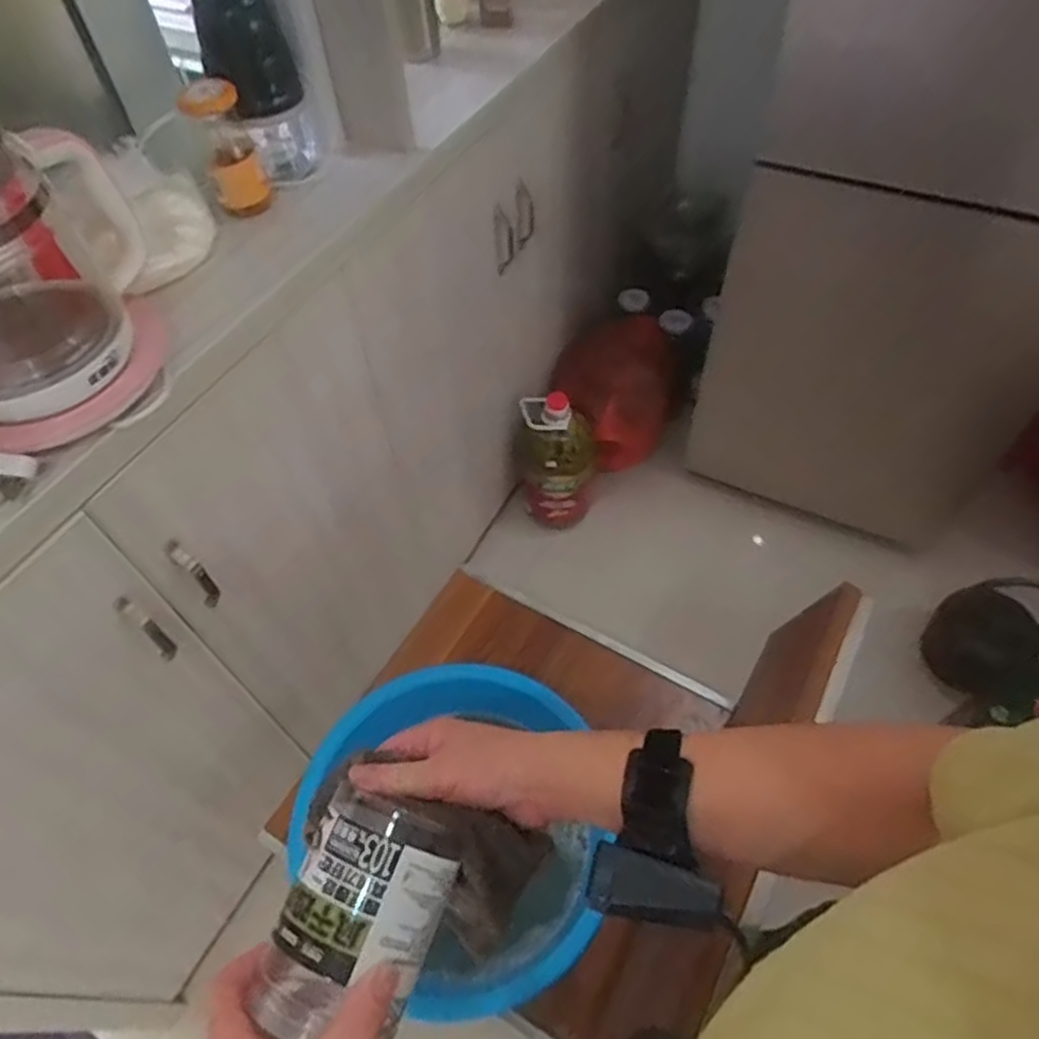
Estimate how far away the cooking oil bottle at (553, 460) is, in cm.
150.1
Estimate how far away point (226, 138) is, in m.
0.730
